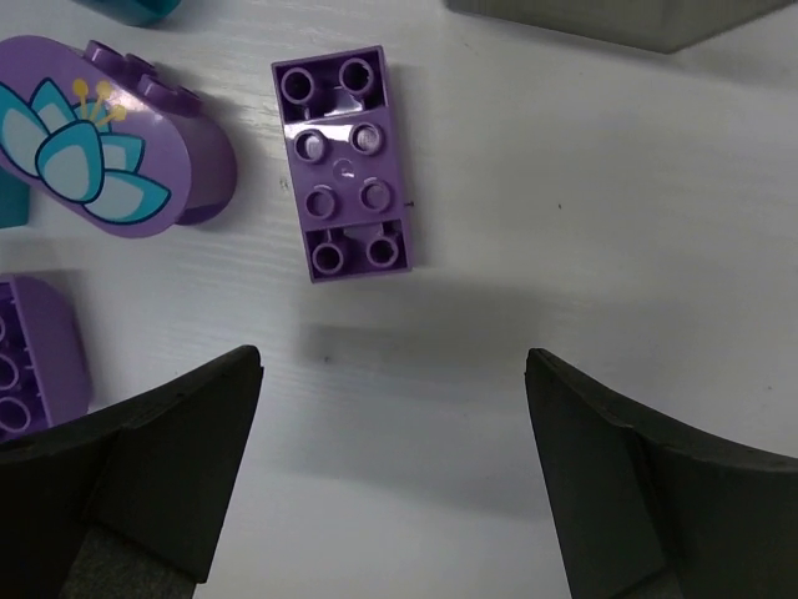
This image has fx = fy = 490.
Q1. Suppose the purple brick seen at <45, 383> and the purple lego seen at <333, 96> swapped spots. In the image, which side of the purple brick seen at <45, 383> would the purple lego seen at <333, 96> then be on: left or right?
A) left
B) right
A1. A

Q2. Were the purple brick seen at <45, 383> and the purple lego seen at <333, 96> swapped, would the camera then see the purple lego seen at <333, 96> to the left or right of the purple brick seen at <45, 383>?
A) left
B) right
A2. A

